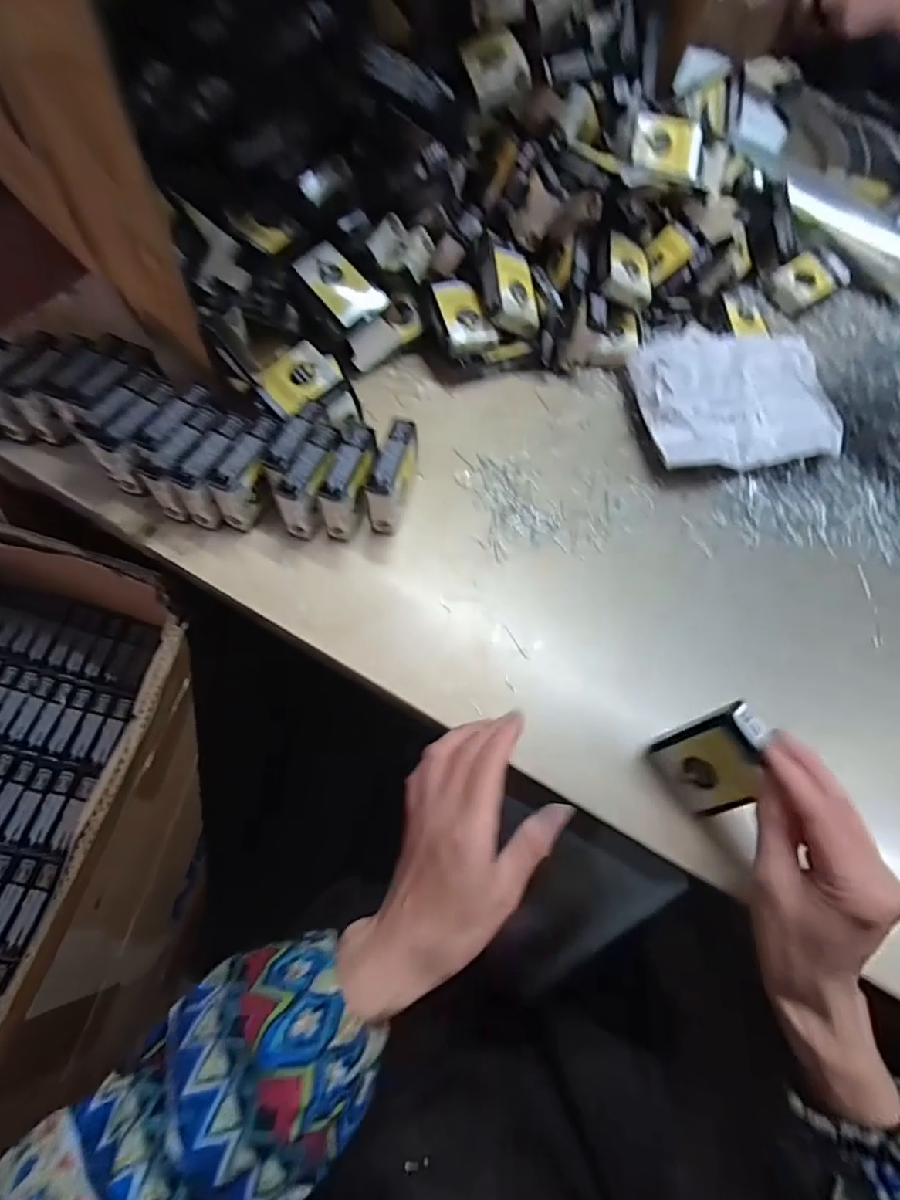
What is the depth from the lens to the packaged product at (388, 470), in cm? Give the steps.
Edge pixels: (410, 420), (373, 531)
Real size across the line of sight ≈ 9.3 cm
Apparent size = √((410 − 373)² + (531 − 420)²) = 117 px
Focal length ≈ 550 px
Depth = focal length × real size / apparent size = 550 × 9.3 / 117 = 43.7 cm
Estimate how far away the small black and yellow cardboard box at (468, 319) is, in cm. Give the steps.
Edge pixels: (446, 280), (482, 357)
Real size across the line of sight ≈ 8.0 cm
Apparent size = √((482 − 446)² + (357 − 280)²) = 85 px
Depth = focal length × real size / apparent size = 550 × 8.0 / 85 = 51.8 cm
